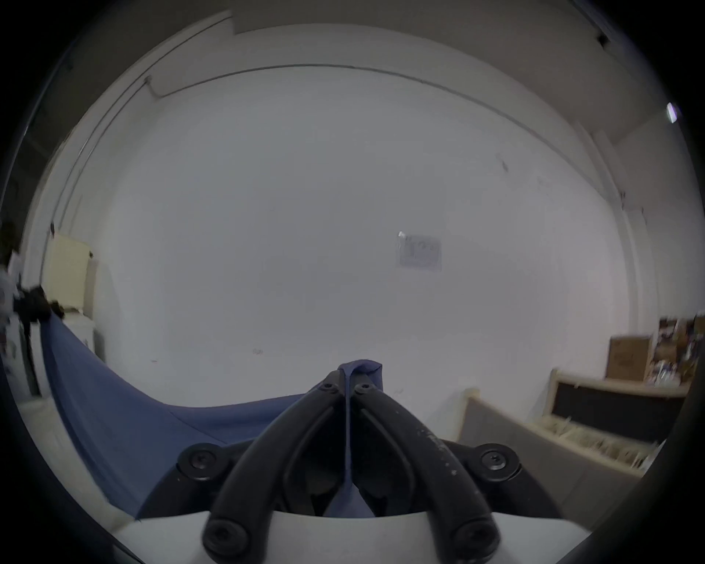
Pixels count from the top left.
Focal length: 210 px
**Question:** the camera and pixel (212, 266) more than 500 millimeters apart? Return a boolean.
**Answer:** true

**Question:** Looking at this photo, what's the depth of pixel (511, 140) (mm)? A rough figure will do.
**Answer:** 1187

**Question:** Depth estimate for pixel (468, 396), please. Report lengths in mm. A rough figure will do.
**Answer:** 756

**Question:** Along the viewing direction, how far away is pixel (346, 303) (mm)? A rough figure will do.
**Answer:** 864

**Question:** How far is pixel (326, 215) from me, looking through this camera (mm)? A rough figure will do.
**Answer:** 911

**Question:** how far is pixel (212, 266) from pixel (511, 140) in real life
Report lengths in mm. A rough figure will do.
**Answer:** 2381

